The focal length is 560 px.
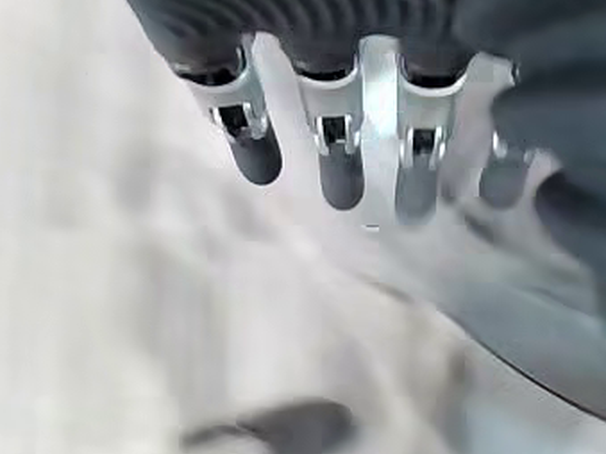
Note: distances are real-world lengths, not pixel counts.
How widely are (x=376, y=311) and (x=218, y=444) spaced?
0.206 meters

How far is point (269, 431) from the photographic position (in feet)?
1.817

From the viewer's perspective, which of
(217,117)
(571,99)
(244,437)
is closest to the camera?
(571,99)

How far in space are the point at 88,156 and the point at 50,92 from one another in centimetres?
8.1

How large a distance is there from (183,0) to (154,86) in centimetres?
58.8

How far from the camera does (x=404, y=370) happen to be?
0.575 metres

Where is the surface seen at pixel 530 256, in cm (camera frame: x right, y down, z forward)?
(12.0, 1.5, 28.4)

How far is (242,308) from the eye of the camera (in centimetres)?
59.1

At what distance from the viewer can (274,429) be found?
21.84 inches

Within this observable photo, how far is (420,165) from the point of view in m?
0.165

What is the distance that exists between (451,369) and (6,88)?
55.1 cm

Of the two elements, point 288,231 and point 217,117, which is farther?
point 288,231

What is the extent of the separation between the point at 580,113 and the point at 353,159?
115 millimetres

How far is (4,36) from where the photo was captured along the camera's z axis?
2.215 feet

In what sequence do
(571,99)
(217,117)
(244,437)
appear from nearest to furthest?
1. (571,99)
2. (217,117)
3. (244,437)

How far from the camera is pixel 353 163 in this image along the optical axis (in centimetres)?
17.3

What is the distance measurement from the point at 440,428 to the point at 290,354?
176 mm

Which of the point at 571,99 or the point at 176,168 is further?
the point at 176,168

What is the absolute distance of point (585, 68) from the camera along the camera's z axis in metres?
0.057

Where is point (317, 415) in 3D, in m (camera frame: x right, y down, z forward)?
(0.014, 0.193, 0.560)

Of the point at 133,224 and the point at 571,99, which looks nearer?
the point at 571,99

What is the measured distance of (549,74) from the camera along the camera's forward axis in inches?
2.47

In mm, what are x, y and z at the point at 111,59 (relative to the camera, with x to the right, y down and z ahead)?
(-199, -175, 665)
